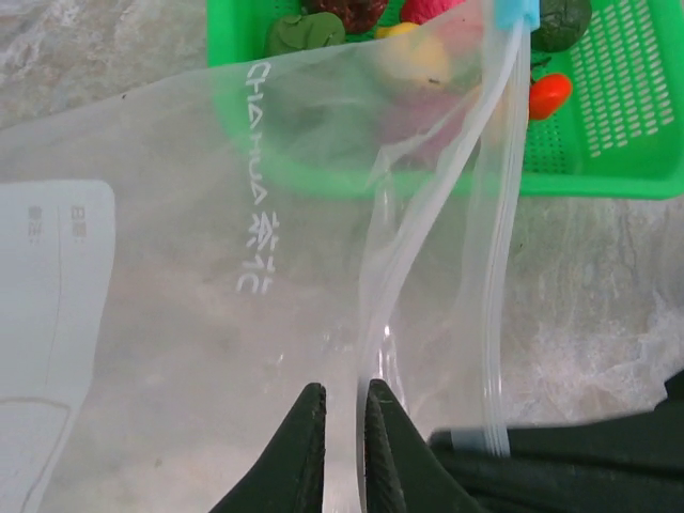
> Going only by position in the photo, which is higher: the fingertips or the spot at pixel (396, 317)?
In the photo, the spot at pixel (396, 317) appears higher than the fingertips.
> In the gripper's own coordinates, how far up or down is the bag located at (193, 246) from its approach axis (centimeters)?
It's 5.7 cm down in the gripper's frame.
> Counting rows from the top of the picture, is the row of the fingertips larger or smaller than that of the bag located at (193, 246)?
The row number is larger for the fingertips.
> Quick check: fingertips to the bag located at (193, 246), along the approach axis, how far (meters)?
Approx. 0.199 m.
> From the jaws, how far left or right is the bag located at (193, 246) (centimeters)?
10.7 cm to the left, approximately.
